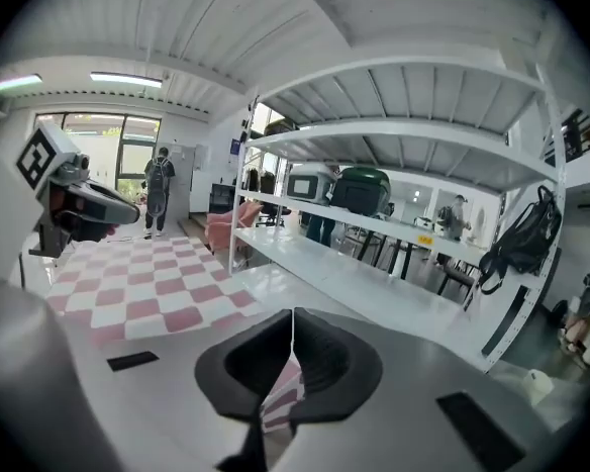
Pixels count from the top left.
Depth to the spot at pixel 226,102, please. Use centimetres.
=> 241.1 centimetres
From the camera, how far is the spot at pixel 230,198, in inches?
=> 170.0 inches
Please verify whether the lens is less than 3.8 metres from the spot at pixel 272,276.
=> yes
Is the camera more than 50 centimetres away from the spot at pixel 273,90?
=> yes
